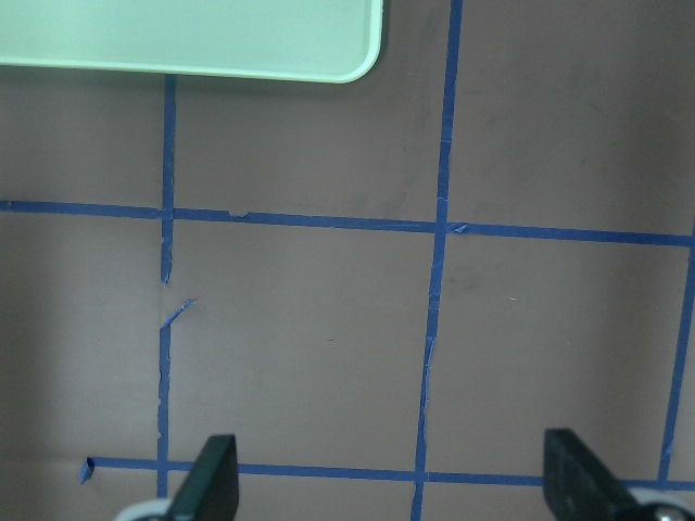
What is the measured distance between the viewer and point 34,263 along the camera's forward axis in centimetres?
45.2

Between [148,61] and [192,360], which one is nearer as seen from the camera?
[148,61]

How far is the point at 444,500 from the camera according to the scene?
1.606 ft

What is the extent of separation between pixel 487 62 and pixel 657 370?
0.328 m

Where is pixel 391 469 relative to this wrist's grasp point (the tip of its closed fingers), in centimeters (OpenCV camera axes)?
(2.9, 14.2, 32.4)

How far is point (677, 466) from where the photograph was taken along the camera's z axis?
0.489 meters

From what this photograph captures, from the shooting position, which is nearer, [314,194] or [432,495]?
[314,194]

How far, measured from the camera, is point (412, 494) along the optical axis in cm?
48.8

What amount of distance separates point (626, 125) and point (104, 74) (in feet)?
1.498

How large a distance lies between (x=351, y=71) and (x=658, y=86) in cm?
27.0

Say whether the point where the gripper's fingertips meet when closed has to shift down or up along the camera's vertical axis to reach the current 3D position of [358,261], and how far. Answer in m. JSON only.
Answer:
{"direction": "up", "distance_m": 0.059}

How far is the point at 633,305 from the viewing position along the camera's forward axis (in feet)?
1.532

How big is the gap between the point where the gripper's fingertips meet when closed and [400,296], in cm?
30.5

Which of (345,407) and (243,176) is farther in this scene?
(345,407)

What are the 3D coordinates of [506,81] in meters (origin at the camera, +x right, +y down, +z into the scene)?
(0.137, -0.157, 0.438)

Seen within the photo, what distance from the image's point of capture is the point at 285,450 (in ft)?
1.574

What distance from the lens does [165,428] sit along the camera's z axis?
1.559 feet

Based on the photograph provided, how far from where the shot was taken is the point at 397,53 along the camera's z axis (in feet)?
1.423

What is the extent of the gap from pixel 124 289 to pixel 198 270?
0.227 feet

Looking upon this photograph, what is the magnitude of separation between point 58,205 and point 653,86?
53.5 cm

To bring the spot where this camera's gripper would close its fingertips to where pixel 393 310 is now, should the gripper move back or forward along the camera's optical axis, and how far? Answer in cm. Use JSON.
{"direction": "forward", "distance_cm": 30.3}

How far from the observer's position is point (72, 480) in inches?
18.89

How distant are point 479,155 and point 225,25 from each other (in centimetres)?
24.5

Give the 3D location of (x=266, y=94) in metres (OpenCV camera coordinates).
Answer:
(-0.071, -0.145, 0.436)

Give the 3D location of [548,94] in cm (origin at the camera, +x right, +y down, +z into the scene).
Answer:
(17.5, -14.6, 44.1)
